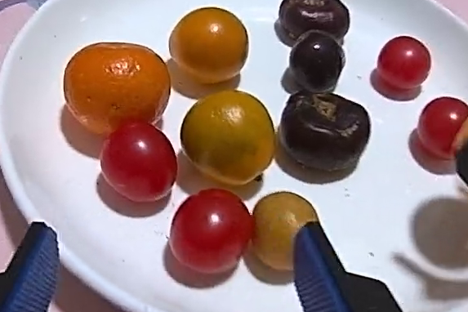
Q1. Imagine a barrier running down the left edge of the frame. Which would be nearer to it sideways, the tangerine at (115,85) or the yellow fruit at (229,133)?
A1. the tangerine

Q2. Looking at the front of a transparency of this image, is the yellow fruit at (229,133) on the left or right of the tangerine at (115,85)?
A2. right

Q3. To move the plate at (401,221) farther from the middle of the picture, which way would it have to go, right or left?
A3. right

